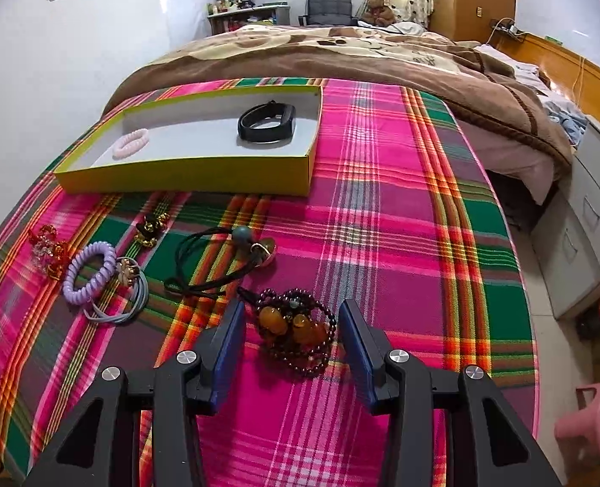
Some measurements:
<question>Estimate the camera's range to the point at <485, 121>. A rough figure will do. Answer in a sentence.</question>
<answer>The point at <485, 121> sits 21 inches from the camera.</answer>
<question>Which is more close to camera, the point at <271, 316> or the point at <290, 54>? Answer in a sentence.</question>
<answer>Looking at the point at <271, 316> and the point at <290, 54>, the camera sits closer to the point at <271, 316>.</answer>
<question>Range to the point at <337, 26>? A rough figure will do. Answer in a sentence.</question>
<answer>Measured from the camera, the point at <337, 26> is 70 inches away.</answer>
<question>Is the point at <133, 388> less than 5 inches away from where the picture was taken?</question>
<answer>yes</answer>
